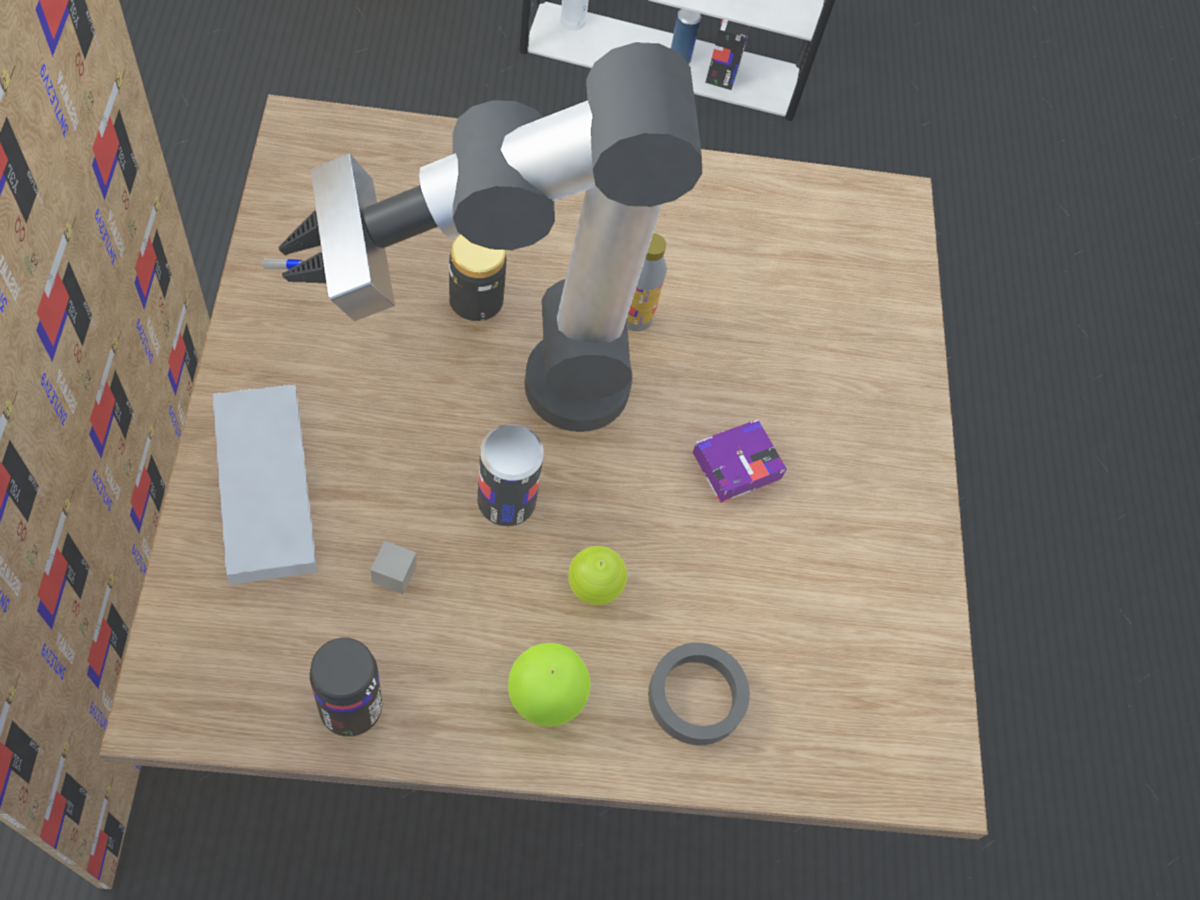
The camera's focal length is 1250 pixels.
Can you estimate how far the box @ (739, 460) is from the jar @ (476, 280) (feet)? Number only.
1.2
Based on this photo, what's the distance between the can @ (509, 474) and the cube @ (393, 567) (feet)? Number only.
0.5
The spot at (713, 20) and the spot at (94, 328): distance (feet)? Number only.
6.2
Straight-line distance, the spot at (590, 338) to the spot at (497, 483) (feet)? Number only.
0.6
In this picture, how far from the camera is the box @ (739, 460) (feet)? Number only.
4.7
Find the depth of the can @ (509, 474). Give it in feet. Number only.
4.2
